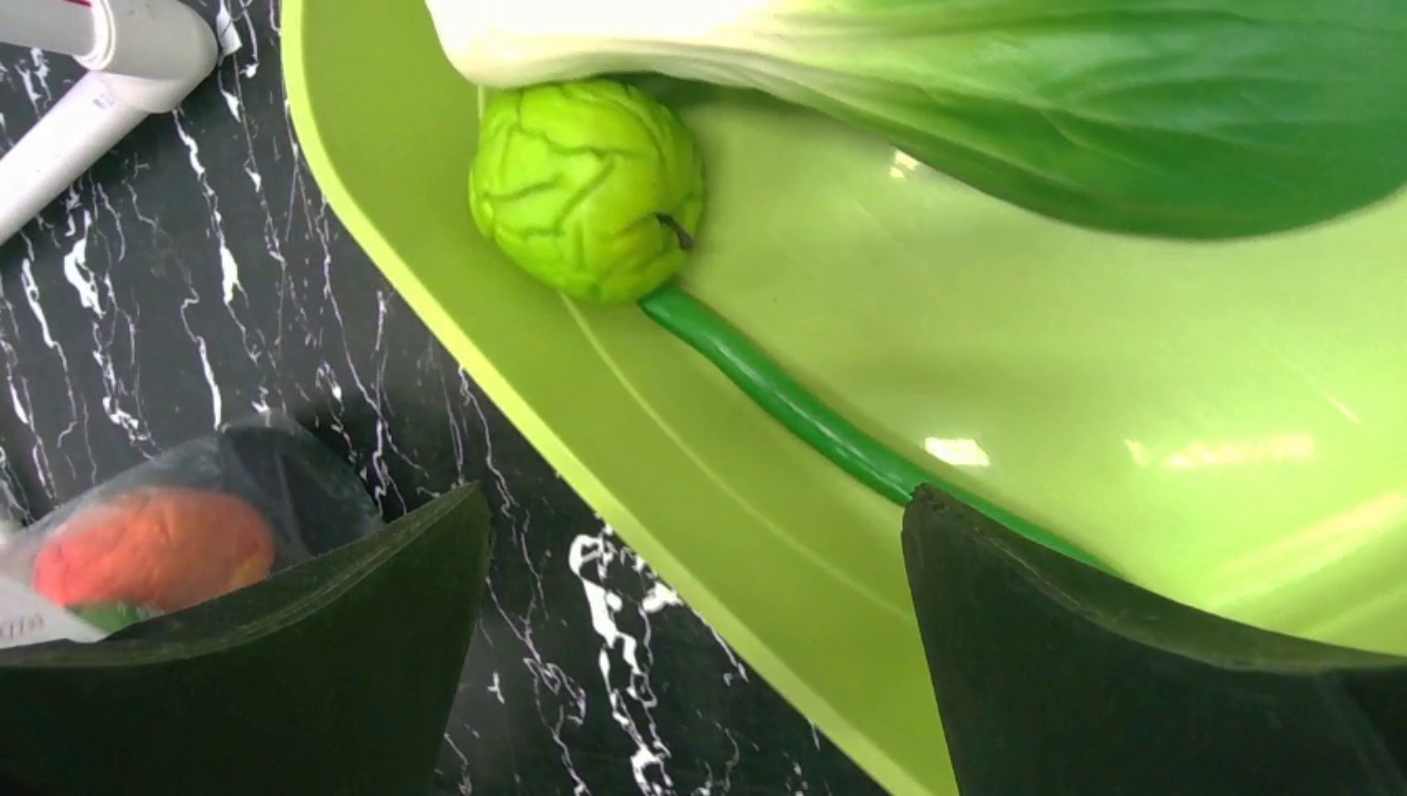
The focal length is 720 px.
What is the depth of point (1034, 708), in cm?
9.0
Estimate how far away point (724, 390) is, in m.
0.25
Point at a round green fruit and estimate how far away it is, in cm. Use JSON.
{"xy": [584, 188], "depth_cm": 19.3}
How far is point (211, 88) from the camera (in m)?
0.33
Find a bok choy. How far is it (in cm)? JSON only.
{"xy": [996, 82], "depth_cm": 15.6}
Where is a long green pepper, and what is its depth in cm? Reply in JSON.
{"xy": [780, 407], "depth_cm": 23.9}
